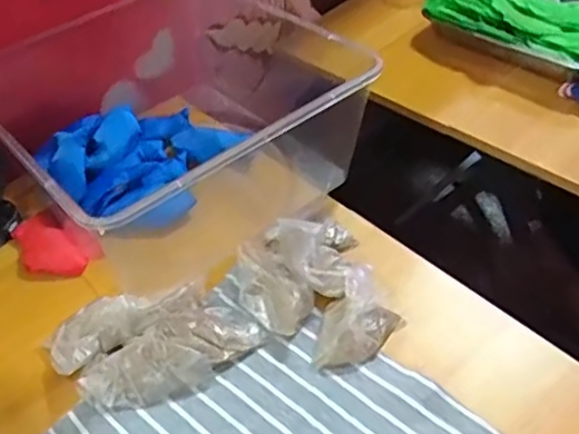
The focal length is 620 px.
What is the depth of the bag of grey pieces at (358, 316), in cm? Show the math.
Opposite edges: (379, 293), (313, 362)
Physical size ≈ 7.6 cm
Size in pixels = √((379 − 313)² + (362 − 293)²) = 95 px
Distance = focal length × physical size / size in pixels = 620 × 7.6 / 95 = 49.6 cm
